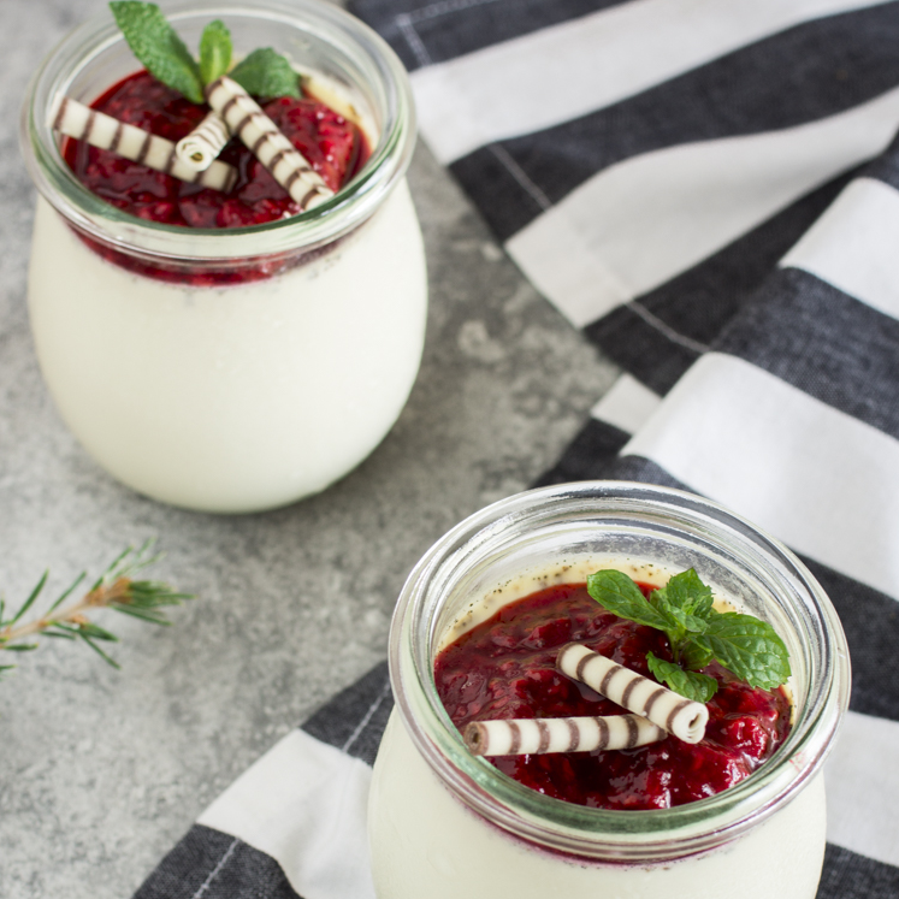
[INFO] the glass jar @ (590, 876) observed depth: 34.4 centimetres
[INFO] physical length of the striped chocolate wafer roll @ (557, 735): 2.9 centimetres
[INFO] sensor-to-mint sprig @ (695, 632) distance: 35.4 centimetres
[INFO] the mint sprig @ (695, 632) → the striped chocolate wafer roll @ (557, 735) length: 3.0 centimetres
